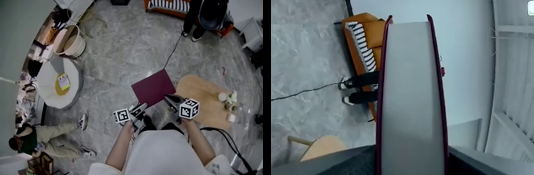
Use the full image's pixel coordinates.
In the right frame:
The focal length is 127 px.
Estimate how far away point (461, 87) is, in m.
2.625
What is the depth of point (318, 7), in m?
1.112
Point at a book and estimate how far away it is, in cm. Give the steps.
Location: (412, 118)
Endpoints: (376, 112), (445, 112)
Size in the image = 445 − 376 = 69 px
Real size ≈ 4.9 cm
Depth = focal length × real size / size in the image = 127 × 4.9 / 69 = 9.0 cm
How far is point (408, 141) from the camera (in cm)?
8.2
